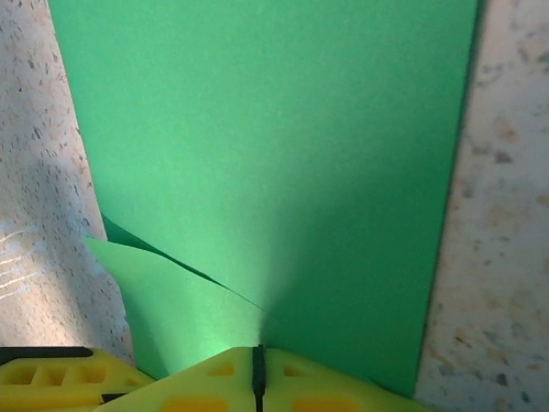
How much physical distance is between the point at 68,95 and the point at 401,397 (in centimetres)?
11.4

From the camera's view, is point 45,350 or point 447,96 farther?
point 45,350

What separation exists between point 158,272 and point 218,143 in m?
0.050

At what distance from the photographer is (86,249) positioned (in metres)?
0.155

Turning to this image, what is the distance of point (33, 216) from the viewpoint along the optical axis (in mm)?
192

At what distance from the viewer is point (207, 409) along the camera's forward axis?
0.070 m

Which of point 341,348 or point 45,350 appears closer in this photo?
point 341,348

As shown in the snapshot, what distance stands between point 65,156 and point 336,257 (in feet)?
0.356

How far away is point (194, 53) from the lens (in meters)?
0.077

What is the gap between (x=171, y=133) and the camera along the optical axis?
0.297ft

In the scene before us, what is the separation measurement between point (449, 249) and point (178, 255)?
0.221 ft

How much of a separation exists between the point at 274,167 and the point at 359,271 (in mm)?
22

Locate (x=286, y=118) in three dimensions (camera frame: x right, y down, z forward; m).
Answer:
(0.002, -0.014, 0.068)

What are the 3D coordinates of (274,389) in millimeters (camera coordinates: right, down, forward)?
(0, 30, 70)

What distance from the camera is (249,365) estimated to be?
7.9 centimetres

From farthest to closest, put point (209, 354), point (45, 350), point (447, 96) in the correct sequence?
point (45, 350)
point (209, 354)
point (447, 96)

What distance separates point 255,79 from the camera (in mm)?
69

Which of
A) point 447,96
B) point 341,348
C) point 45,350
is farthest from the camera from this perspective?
point 45,350

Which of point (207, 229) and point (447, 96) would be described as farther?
point (207, 229)

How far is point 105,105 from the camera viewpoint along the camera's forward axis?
107 millimetres

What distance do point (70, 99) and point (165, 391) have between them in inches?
3.55

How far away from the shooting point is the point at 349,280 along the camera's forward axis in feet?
0.227

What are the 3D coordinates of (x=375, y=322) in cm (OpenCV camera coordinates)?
(1.6, 1.8, 6.8)
